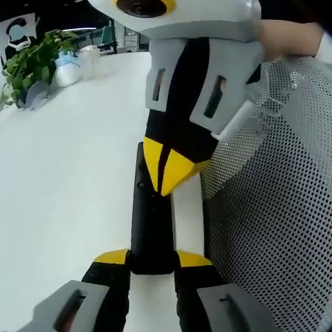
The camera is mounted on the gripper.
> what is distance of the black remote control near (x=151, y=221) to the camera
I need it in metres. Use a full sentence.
Along the camera's viewing axis, the black remote control near (x=151, y=221) is 0.118 metres out.
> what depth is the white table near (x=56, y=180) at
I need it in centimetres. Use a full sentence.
From where the picture was taken, the white table near (x=56, y=180) is about 15.7 centimetres away.
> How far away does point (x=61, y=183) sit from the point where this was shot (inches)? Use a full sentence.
The camera is separated from point (x=61, y=183) by 6.1 inches.
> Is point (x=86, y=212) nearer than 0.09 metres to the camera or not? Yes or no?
No.
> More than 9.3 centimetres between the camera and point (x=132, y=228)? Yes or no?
Yes.
